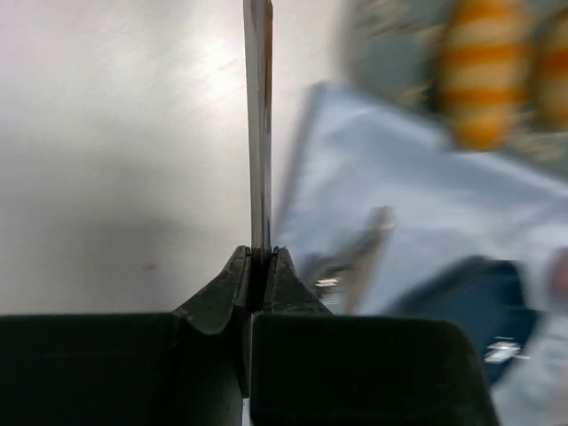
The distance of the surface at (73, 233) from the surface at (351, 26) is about 222 millimeters.
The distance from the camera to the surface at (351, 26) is 234 millimeters.
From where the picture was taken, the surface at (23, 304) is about 204 millimeters away.
